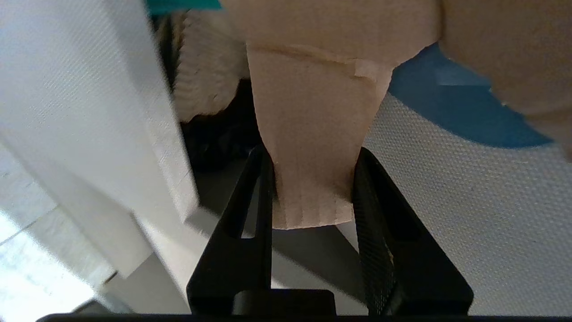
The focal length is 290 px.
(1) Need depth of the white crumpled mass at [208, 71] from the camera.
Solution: Approximately 0.225 m
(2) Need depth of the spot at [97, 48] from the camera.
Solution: Approximately 0.111 m
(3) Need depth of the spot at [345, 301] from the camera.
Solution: Approximately 0.206 m
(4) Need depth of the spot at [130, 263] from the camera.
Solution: Approximately 0.907 m
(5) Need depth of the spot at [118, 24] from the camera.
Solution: Approximately 0.099 m
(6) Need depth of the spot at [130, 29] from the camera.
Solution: Approximately 0.102 m
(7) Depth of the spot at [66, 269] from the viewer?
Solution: Approximately 0.767 m
